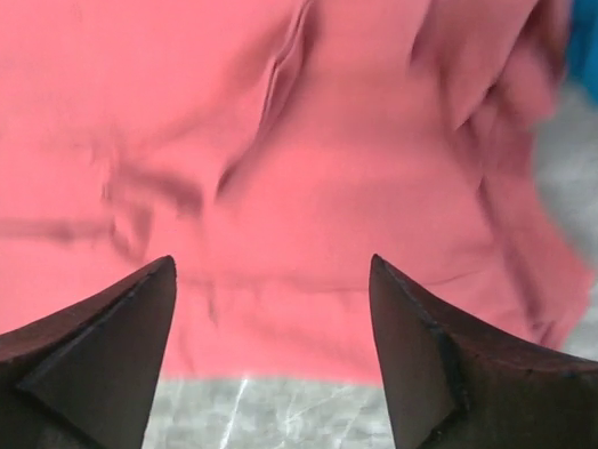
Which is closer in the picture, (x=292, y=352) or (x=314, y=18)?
(x=314, y=18)

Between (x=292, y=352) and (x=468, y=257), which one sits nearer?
(x=468, y=257)

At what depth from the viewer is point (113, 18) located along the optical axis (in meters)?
0.22

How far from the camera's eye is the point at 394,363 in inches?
4.56

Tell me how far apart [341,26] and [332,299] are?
149mm

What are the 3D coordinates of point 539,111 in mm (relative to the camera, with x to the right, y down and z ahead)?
(111, -52, 208)

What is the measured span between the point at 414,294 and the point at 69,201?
0.22 meters

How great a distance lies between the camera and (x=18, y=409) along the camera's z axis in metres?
0.06

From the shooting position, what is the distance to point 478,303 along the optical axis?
261 millimetres

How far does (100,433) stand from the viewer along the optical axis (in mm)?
91

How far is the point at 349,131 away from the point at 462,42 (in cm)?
6.7

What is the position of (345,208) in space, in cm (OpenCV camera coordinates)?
(2.5, -0.9, 24.7)

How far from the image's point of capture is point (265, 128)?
0.23m

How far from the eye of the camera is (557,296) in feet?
0.84

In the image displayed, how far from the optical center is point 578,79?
19.5cm

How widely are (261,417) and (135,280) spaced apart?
218 millimetres

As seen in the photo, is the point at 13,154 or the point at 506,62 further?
the point at 13,154

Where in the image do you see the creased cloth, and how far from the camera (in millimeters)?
(256, 112), 232 millimeters
